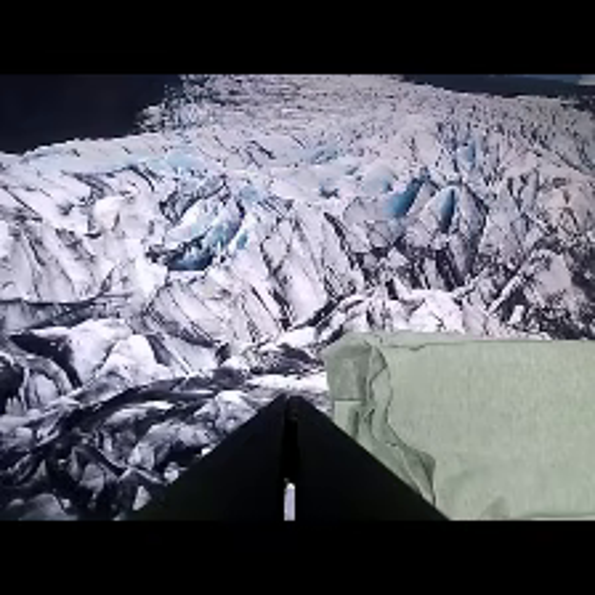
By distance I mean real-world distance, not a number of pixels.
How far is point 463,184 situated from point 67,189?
399 mm

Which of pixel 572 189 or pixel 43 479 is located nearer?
pixel 43 479

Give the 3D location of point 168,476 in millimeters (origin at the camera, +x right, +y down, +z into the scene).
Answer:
(-91, 140, 530)

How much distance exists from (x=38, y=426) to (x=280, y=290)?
23.9 cm

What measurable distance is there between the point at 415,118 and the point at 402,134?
0.090 ft

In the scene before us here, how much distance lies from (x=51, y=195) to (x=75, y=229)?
0.130 ft

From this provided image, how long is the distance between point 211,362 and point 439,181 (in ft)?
1.02

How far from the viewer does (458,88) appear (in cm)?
71.1

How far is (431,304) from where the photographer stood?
624 mm

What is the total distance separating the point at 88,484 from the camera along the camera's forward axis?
0.52m

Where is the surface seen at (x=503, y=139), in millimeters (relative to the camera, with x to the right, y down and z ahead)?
(248, -187, 703)

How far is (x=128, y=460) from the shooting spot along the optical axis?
1.729 ft

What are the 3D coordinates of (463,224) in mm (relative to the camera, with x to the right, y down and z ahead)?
(192, -87, 660)

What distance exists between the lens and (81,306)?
1.823ft

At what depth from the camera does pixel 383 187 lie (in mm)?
652

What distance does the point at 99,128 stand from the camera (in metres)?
0.60

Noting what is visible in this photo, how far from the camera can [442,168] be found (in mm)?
675

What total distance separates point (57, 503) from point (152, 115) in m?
0.36

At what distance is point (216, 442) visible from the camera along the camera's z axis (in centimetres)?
54.7
